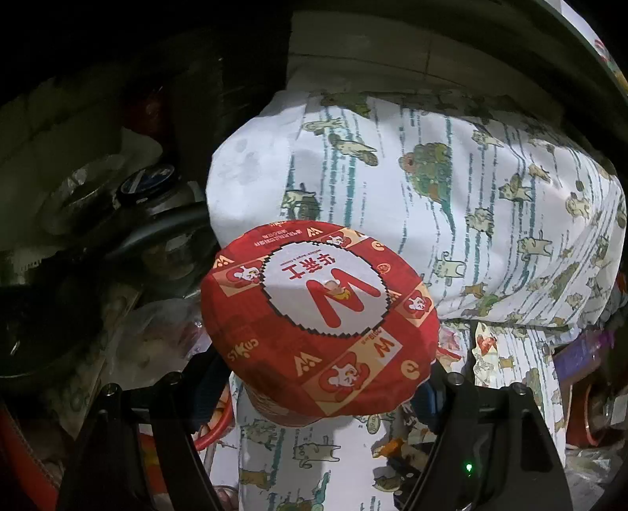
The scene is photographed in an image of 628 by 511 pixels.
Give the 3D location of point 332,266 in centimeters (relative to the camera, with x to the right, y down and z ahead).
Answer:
(0.7, 0.4, 9.3)

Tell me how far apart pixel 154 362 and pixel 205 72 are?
0.390m

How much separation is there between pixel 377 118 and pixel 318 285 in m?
0.260

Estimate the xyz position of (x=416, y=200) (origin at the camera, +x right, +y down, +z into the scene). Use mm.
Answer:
(116, -63, 253)

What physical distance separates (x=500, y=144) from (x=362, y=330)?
29.6 cm

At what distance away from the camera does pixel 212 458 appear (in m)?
0.182

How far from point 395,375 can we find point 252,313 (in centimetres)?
4.7

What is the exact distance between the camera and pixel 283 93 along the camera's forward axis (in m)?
0.306

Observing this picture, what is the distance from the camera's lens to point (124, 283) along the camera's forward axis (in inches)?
12.68

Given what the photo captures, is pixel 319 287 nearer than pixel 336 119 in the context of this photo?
Yes

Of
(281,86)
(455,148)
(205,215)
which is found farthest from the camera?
(281,86)

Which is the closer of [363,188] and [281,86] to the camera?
[363,188]

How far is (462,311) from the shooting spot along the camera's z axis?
0.275 metres

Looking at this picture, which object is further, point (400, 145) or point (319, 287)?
point (400, 145)

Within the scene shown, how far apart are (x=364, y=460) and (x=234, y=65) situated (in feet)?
1.619

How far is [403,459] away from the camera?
18.9 cm

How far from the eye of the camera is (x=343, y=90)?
376 mm

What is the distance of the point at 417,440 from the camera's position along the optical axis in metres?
0.194

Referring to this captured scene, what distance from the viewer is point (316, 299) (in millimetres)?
78

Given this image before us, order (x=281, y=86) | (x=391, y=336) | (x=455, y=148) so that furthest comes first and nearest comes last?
(x=281, y=86) → (x=455, y=148) → (x=391, y=336)

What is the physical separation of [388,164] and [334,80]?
0.921 feet

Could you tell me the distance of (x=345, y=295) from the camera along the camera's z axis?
82mm

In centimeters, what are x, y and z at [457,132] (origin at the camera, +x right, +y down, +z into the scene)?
(16.7, -14.5, 22.1)
